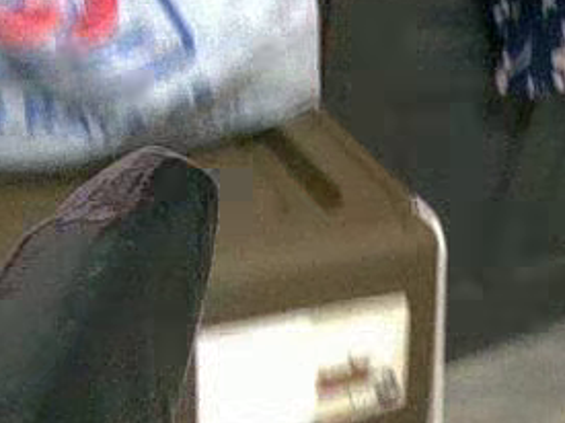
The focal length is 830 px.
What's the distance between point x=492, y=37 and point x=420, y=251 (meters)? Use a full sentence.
The estimated distance from point x=420, y=251 to point x=492, y=37 is 0.690 m.
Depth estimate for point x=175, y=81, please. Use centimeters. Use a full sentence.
Point x=175, y=81 appears at a camera distance of 39.4 cm.
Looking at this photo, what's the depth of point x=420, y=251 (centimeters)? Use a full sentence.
Along the camera's viewing axis, point x=420, y=251 is 37.0 cm out.
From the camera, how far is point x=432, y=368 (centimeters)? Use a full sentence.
The camera is separated from point x=432, y=368 by 38.9 cm.
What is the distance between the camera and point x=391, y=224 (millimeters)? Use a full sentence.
The z-distance from the camera to point x=391, y=224 is 377 mm.
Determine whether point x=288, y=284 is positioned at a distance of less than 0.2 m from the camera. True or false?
false
